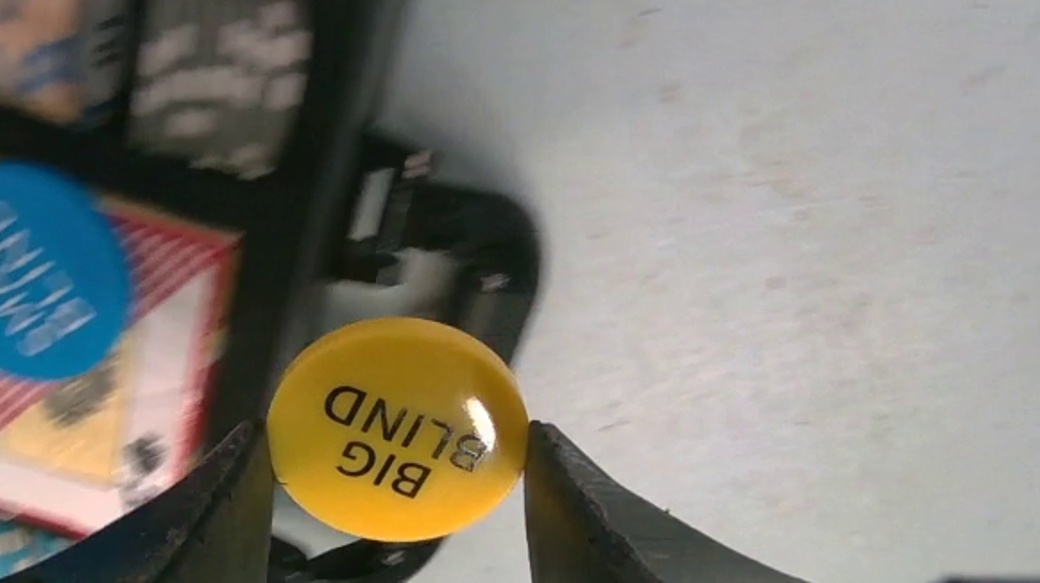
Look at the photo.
The round yellow plastic disc located at (396, 414) — how wide is it in reality?

Approximately 1.9 in.

Guess how far the round blue plastic disc located at (17, 274) is from the lens.

About 6.6 in.

If I drew a straight line from the round blue plastic disc located at (17, 274) to the round yellow plastic disc located at (396, 414), how long would it be?

Approximately 3.7 in.

